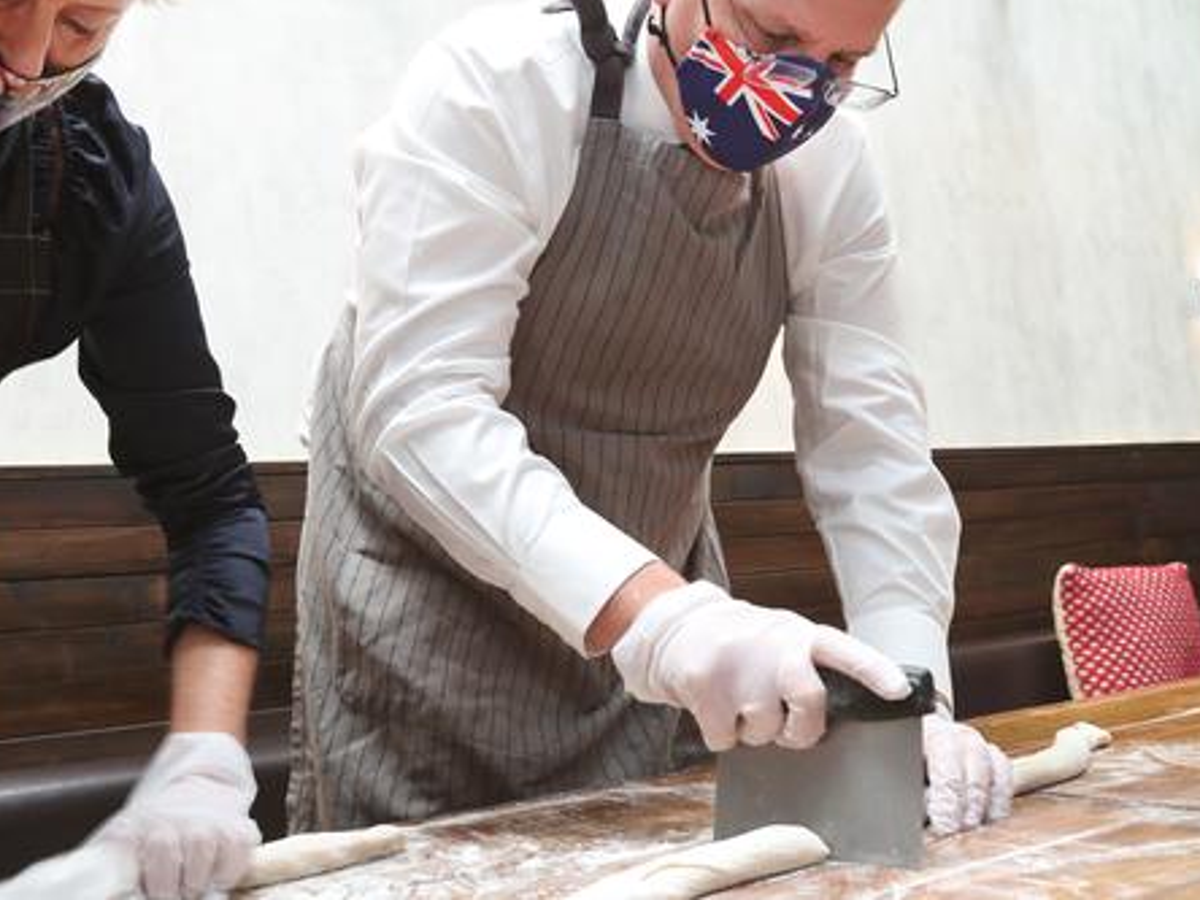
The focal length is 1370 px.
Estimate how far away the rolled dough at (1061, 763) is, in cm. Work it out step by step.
Edges: (1014, 793), (1110, 731)
Physical span ~ 11.4 cm
Span in pixels = sqrt((1110 - 1014)**2 + (793 - 731)**2) = 114 px
Depth = focal length * physical span / span in pixels = 1370 * 11.4 / 114 = 137.0 cm
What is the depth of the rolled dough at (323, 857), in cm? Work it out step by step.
Edges: (244, 874), (408, 835)
Physical span ~ 13.5 cm
Span in pixels = sqrt((408 - 244)**2 + (874 - 835)**2) = 169 px
Depth = focal length * physical span / span in pixels = 1370 * 13.5 / 169 = 109.4 cm
